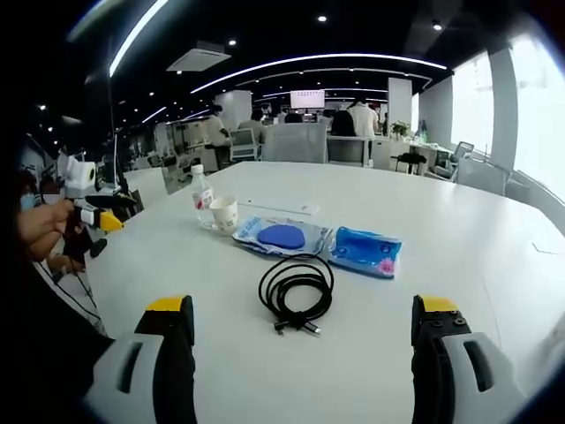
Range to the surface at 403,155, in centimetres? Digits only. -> 239.6
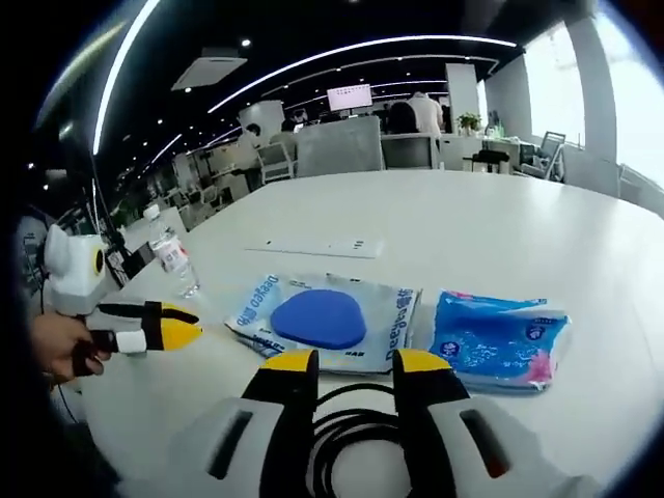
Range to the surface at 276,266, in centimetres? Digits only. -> 37.9
